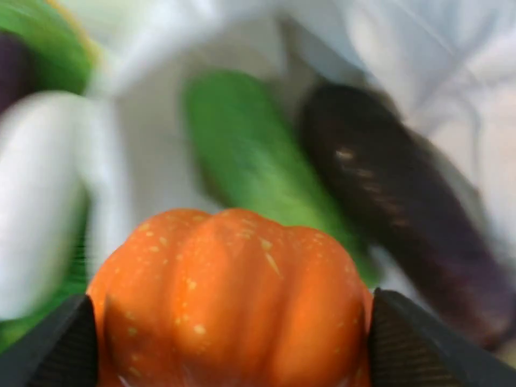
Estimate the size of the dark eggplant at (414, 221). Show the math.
Real size ≈ 14.1 cm
Opposite edges: (318, 87), (503, 345)
Size in the image = sqrt((503 - 318)^2 + (345 - 87)^2) = 317 px
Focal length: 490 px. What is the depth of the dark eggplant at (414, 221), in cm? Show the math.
Distance = focal length * real size / size in the image = 490 * 14.1 / 317 = 21.8 cm
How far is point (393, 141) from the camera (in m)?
0.230
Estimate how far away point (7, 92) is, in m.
0.253
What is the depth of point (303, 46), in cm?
24.2
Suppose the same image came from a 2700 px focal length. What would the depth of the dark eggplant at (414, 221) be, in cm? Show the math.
Distance = focal length * real size / size in the image = 2700 * 14.1 / 317 = 120.1 cm
